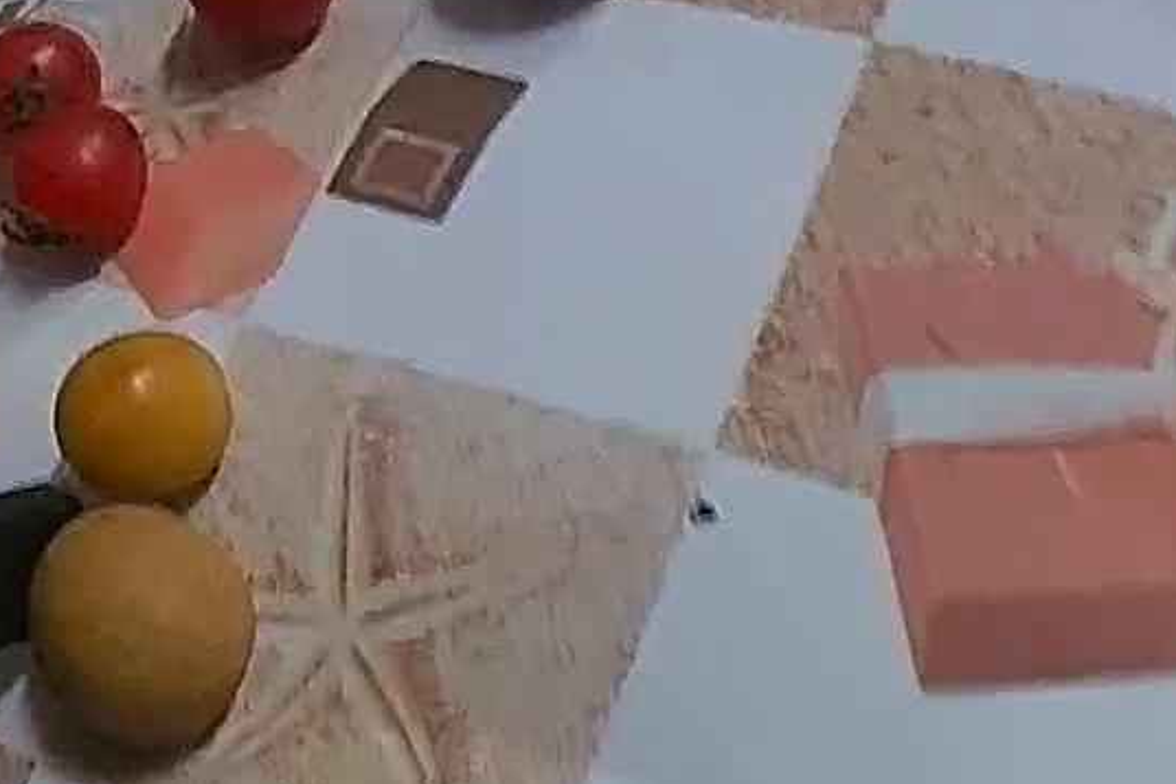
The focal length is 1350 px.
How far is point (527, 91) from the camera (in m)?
0.175
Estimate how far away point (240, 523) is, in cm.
16.3
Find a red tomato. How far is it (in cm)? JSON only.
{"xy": [29, 69], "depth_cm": 17.6}
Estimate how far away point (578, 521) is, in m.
0.154
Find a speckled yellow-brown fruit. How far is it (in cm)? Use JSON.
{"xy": [139, 613], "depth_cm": 13.9}
